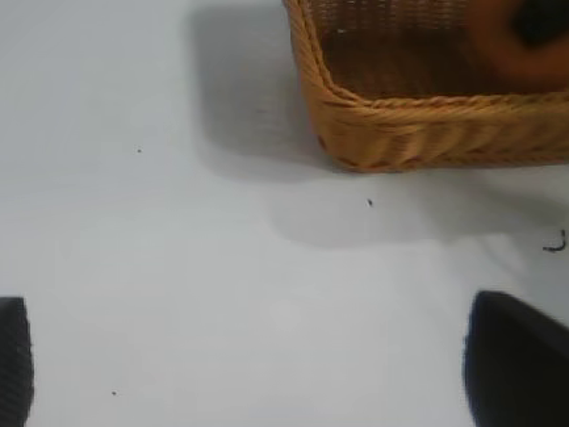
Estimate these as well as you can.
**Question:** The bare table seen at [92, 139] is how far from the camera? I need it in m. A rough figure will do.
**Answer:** 0.47 metres.

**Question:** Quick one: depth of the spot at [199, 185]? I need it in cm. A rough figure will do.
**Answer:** 46 centimetres.

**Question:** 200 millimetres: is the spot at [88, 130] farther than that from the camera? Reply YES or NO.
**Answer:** YES.

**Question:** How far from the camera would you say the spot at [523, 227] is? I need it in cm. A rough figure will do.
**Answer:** 47 centimetres.

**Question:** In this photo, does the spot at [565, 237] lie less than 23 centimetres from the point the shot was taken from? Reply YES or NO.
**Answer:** NO.

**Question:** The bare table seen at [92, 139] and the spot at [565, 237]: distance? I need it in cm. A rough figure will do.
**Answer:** 33 centimetres.

